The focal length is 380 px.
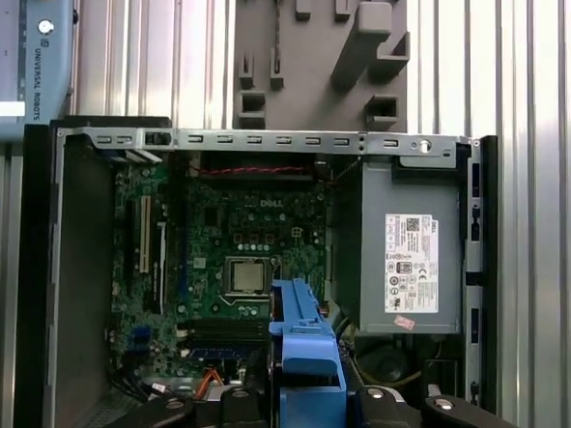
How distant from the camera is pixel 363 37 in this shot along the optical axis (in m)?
0.332

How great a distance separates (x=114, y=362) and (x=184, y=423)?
0.375 metres

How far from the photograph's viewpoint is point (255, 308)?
17.14 inches

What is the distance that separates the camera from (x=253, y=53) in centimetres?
45.3

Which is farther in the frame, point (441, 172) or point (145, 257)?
point (145, 257)

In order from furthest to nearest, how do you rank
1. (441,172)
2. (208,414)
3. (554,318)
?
1. (554,318)
2. (441,172)
3. (208,414)

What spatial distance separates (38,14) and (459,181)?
1.526 feet

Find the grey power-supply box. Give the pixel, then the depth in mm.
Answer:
[408,261], 303 mm

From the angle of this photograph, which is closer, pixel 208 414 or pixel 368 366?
pixel 208 414

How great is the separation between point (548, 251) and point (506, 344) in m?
0.123

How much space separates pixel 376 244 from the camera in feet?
0.993

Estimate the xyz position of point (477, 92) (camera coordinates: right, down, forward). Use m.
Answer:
(0.236, -0.150, 0.474)

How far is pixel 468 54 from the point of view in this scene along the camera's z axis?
476 millimetres

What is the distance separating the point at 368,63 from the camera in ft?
1.303

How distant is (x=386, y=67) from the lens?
0.441m

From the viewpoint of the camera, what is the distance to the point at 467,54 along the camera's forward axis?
1.561ft

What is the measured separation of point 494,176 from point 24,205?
0.354 meters

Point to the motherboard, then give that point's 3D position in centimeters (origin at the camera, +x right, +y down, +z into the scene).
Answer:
[230, 261], at (-6.2, 5.4, 43.3)

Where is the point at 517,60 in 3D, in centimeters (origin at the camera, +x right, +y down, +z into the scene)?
(28.7, -19.0, 47.8)

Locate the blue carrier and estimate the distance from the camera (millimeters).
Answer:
(305, 343), 132 millimeters
